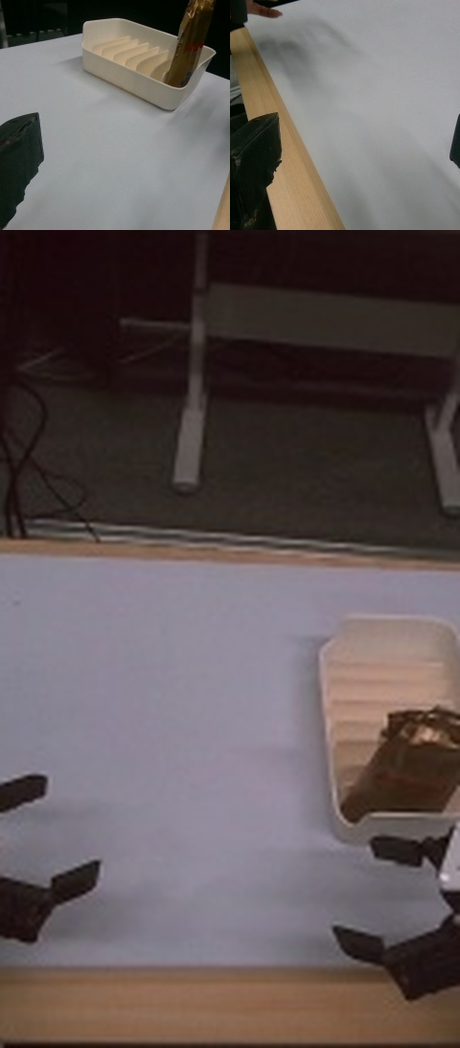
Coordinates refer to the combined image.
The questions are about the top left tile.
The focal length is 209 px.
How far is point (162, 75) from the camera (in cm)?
35.4
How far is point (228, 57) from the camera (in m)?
0.79
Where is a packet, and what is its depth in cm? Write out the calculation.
Position in the image: (190, 43)
Edge pixels: (178, 38), (202, 46)
Size in pixels = √((202 − 178)² + (46 − 38)²) = 25 px
True size ≈ 3.9 cm
Distance = focal length × true size / size in pixels = 209 × 3.9 / 25 = 32.6 cm
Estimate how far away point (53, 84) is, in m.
0.37
